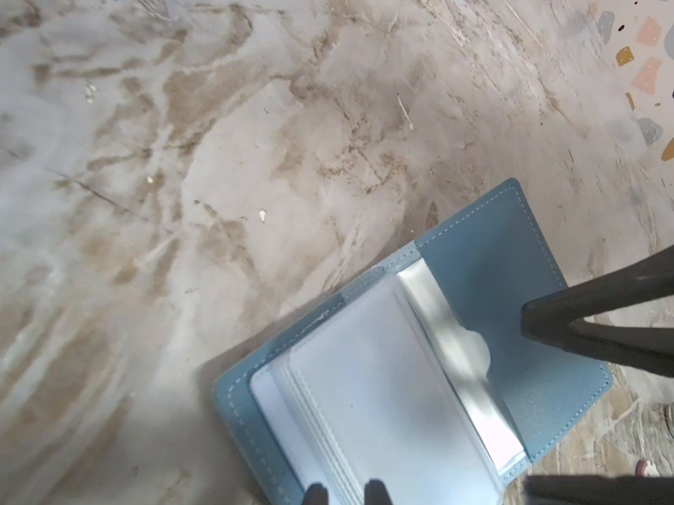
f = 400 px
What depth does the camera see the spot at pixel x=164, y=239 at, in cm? 11.9
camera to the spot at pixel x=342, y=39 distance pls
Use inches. 7.9
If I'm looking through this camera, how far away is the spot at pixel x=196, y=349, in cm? 11.4
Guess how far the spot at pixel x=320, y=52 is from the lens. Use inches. 7.4
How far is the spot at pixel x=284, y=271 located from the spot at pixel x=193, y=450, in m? 0.058
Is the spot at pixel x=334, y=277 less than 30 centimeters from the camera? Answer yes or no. Yes
